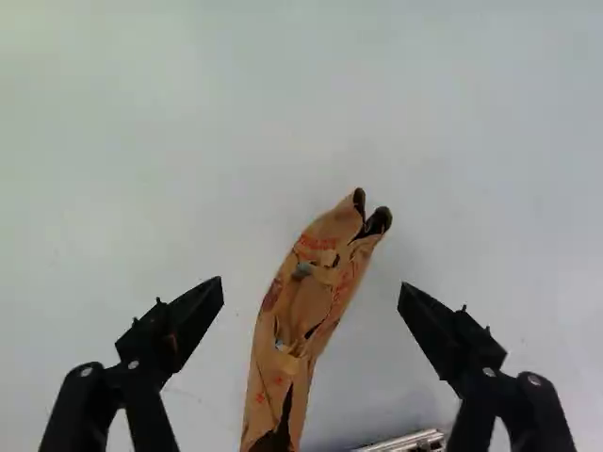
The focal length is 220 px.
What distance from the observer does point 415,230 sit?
1.941ft

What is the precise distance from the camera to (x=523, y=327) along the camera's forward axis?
585mm

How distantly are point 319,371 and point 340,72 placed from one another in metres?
0.790

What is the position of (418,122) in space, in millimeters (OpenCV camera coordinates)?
(298, -308, 618)

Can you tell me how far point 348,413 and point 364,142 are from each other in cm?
68.9

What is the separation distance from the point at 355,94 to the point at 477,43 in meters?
0.414

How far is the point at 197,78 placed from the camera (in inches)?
23.54

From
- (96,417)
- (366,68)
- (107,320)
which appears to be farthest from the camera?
(366,68)

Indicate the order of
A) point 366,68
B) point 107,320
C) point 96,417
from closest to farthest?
point 96,417
point 107,320
point 366,68

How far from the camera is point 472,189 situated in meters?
0.609

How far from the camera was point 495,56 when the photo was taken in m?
0.650

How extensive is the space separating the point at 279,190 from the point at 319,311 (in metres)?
0.384

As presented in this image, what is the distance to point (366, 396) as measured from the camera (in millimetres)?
551

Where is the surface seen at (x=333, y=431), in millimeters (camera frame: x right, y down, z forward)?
(55, 477, 540)

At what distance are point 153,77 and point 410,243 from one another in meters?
0.810

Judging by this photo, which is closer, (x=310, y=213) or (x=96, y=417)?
(x=96, y=417)

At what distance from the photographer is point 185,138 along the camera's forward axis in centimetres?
58.3

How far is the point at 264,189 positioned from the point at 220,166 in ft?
0.424

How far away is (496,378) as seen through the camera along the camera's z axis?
0.333ft

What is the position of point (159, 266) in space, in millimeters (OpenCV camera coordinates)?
(-371, 77, 555)

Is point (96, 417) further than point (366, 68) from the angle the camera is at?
No

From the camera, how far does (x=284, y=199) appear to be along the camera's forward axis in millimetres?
582

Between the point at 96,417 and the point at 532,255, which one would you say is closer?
the point at 96,417
